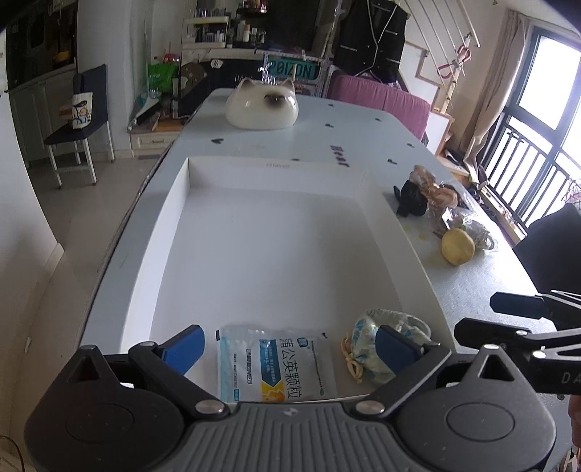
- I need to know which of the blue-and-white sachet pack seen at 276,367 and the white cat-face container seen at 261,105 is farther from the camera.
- the white cat-face container
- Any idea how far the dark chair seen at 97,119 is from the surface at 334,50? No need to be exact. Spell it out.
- one hundred sixty-four centimetres
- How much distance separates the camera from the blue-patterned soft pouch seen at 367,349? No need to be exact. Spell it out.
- twenty centimetres
